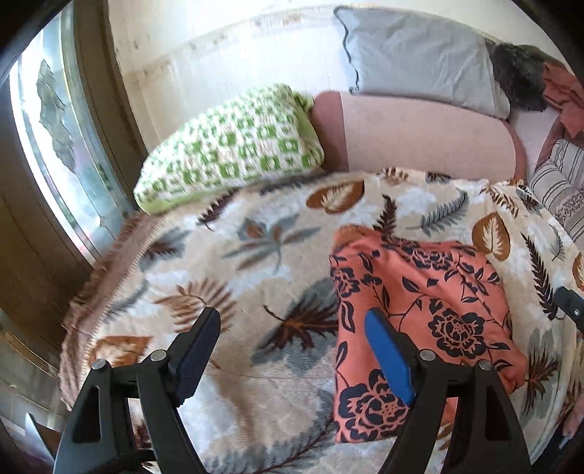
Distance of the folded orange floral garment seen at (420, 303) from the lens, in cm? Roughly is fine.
About 22 cm

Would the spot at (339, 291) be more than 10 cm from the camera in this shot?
Yes

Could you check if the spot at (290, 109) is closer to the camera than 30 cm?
No

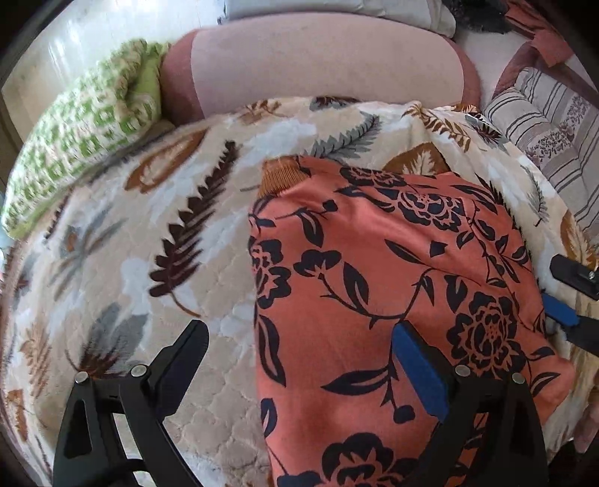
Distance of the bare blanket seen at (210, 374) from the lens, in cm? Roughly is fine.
About 15 cm

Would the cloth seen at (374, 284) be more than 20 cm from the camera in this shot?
No

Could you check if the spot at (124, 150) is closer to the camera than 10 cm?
No

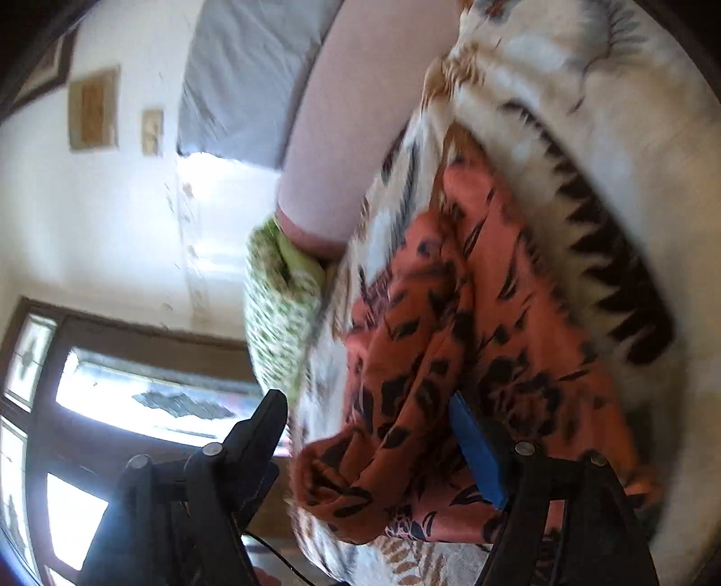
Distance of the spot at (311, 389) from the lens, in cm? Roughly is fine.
About 71 cm

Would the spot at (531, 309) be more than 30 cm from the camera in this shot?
No

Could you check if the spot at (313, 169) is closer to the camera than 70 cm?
Yes

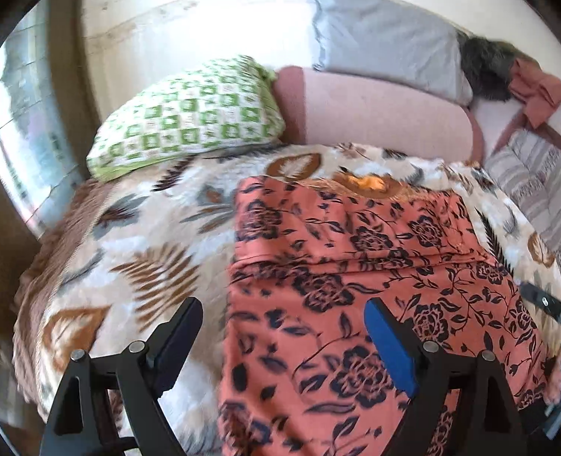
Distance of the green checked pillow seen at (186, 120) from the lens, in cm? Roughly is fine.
About 45 cm

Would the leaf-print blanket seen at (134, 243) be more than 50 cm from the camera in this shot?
No

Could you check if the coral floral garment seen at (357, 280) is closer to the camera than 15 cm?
No

